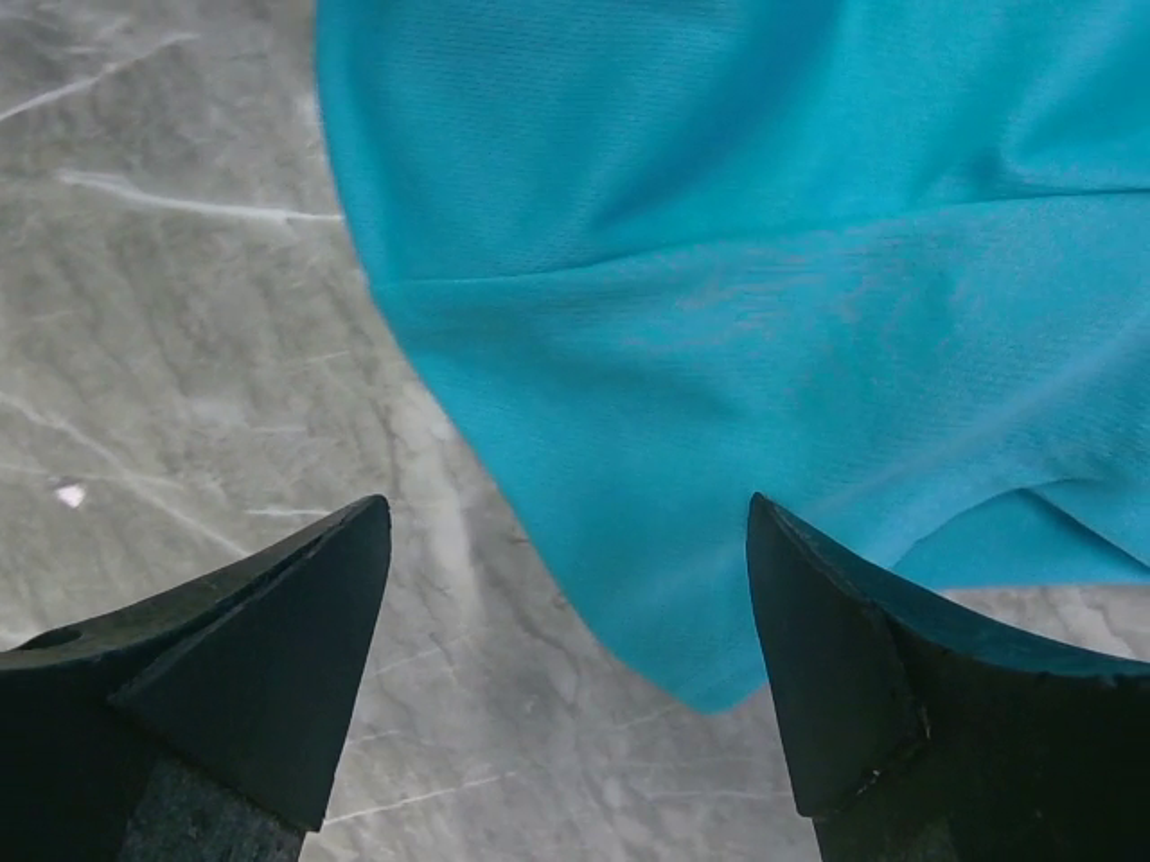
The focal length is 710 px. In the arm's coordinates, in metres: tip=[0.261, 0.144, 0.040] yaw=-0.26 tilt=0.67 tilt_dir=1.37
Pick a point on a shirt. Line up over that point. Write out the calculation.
Shirt: at (755, 360)
Spot straight below the gripper: (572, 484)
Error right in the picture ≈ 0.040 m
Error up in the picture ≈ 0.032 m
Picture right, in the arm's axes = (cos(yaw), sin(yaw)) = (cos(-0.26), sin(-0.26)) = (0.966, -0.257)
Picture up, in the arm's axes = (-sin(yaw), cos(yaw)) = (0.257, 0.966)
Move = error right × picture right + error up × picture up = 0.040 × (0.966, -0.257) + 0.032 × (0.257, 0.966) = (0.047, 0.021) m
Target = tip + move = (0.261, 0.144) + (0.047, 0.021) = (0.308, 0.165) m
Distance to move = √(0.047² + 0.021²) = 0.051 m
Already lined up (within 0.02 m)? 0.051 ≥ 0.02, so no
